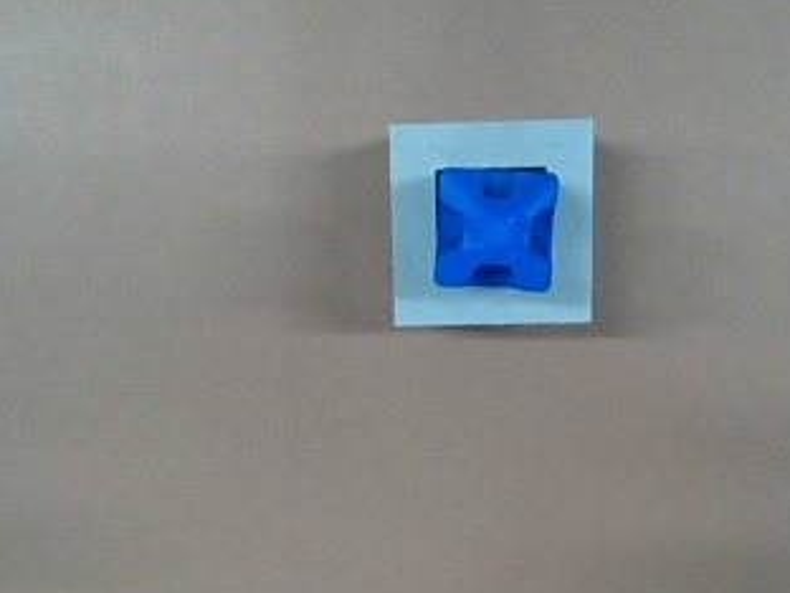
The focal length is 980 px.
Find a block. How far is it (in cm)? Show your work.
Pixel: (489, 196)
Opposite edges: (492, 122), (492, 323)
Size in the image = 323 - 122 = 201 px
Real size: about 8.9 cm
Depth = focal length * real size / size in the image = 980 * 8.9 / 201 = 43.4 cm
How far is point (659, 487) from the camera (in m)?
0.54
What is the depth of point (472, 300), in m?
0.45
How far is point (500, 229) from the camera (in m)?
0.42
